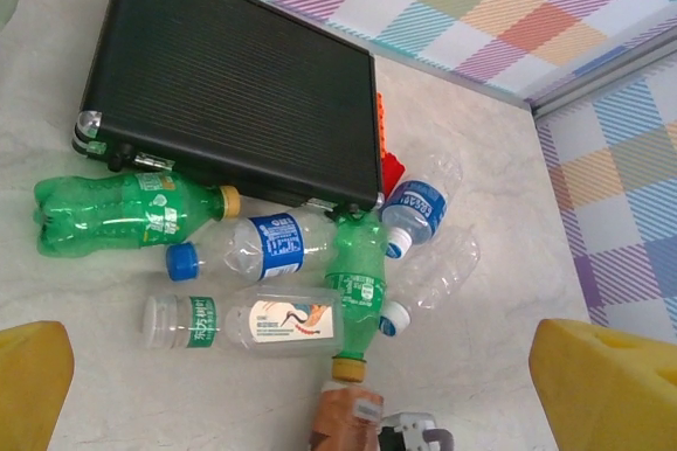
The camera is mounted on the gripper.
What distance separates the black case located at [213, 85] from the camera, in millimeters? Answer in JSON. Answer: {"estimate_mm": 415}
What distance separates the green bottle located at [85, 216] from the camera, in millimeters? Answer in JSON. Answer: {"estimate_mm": 327}
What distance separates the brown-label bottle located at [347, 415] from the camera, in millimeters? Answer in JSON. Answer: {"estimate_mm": 366}
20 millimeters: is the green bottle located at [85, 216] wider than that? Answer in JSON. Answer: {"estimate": true}
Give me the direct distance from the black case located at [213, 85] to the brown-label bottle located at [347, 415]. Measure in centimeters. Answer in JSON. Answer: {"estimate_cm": 30.1}
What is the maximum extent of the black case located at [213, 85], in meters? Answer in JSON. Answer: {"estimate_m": 0.291}
